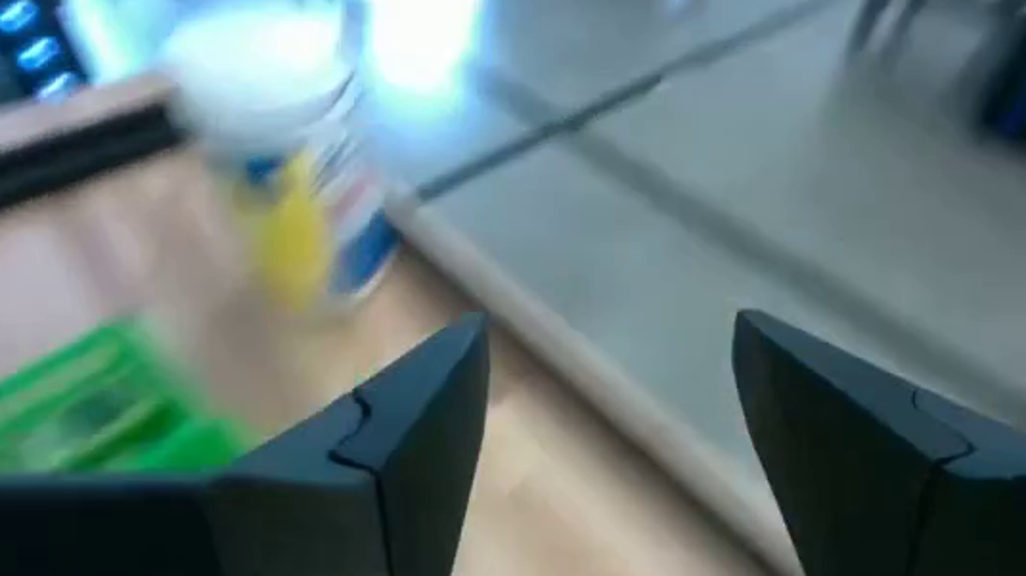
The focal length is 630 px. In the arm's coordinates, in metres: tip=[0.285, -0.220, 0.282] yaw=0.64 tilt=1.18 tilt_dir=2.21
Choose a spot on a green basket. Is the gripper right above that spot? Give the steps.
Green basket: at (94, 412)
Going straight down, the gripper lands: below the picture
Offset right in the picture ≈ -0.291 m
Offset up in the picture ≈ 0.131 m
Picture right, in the arm's axes = (cos(yaw), sin(yaw)) = (cos(0.64), sin(0.64)) = (0.802, 0.597)
Picture up, in the arm's axes = (-sin(yaw), cos(yaw)) = (-0.597, 0.802)
Move = offset right × picture right + offset up × picture up = -0.291 × (0.802, 0.597) + 0.131 × (-0.597, 0.802) = (-0.312, -0.069) m
Goal = tip + move = (0.285, -0.220) + (-0.312, -0.069) = (-0.027, -0.289) m
Distance to move = √((-0.312)² + (-0.069)²) = 0.320 m
Lined up (within 0.02 m)? 0.320 ≥ 0.02, so no
